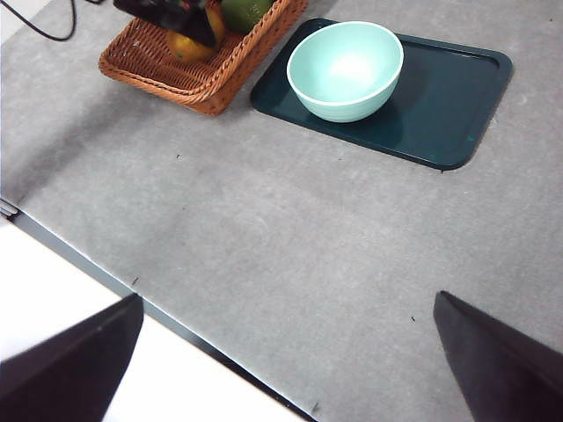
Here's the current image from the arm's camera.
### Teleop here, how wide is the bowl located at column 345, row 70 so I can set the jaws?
12.0 centimeters

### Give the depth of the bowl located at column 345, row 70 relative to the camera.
46.7 centimeters

